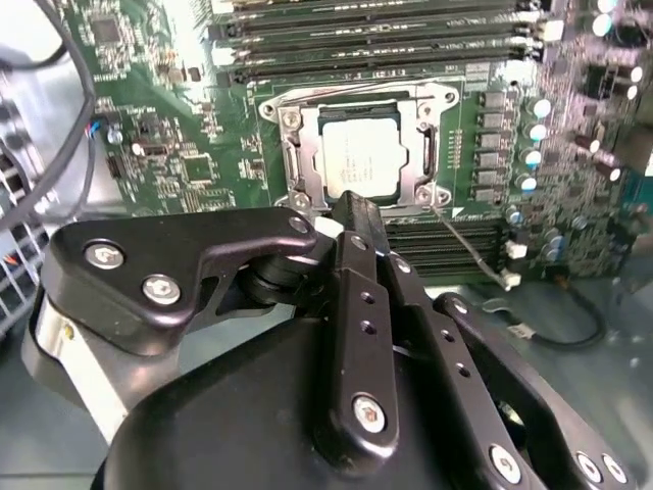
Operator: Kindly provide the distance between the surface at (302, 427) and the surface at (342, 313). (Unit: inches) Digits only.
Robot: 1.0
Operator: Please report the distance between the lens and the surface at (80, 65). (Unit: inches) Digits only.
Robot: 7.8
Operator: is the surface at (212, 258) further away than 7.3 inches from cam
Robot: Nope
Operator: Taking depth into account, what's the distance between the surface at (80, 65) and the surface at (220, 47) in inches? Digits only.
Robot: 2.9
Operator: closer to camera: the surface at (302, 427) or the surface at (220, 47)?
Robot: surface at (302, 427)
